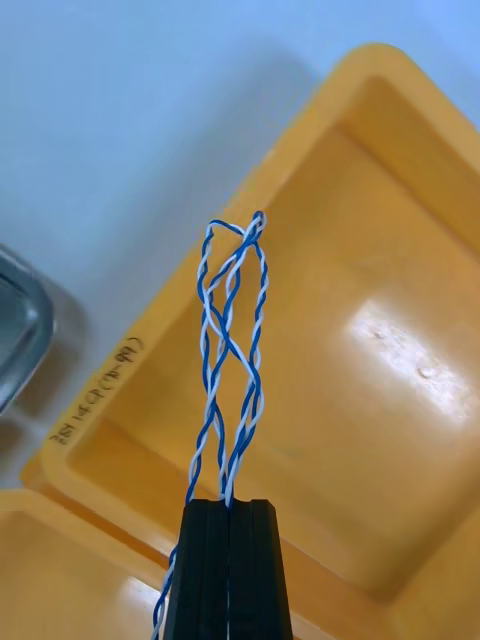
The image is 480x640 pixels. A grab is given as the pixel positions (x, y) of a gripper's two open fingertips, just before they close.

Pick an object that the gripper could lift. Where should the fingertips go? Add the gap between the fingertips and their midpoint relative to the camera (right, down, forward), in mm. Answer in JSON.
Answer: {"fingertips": [[213, 405], [278, 440]], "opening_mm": 50, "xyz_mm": [10, 68, 259]}

